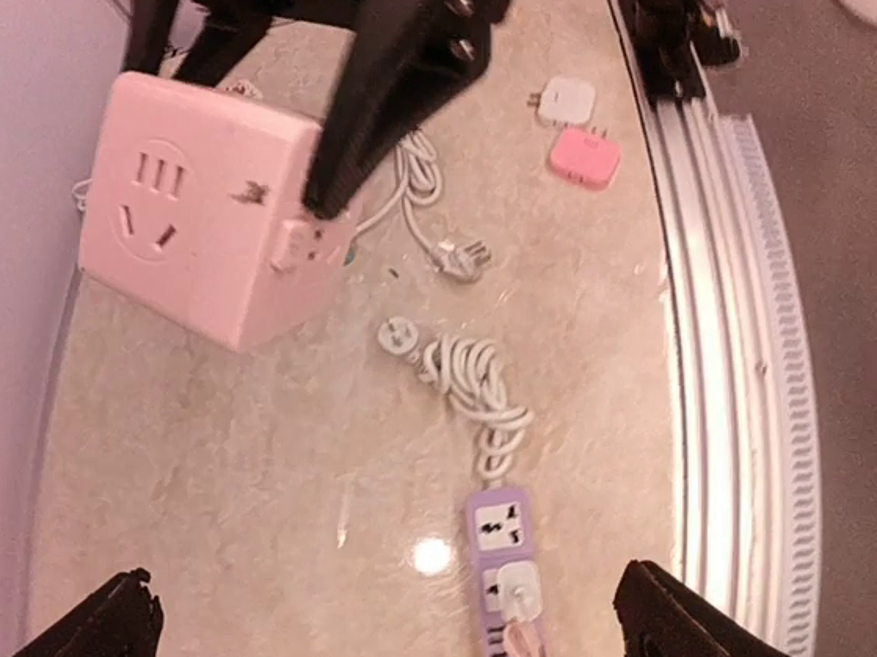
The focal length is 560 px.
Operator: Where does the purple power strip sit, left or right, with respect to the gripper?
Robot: right
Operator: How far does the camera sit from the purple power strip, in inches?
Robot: 16.1 in
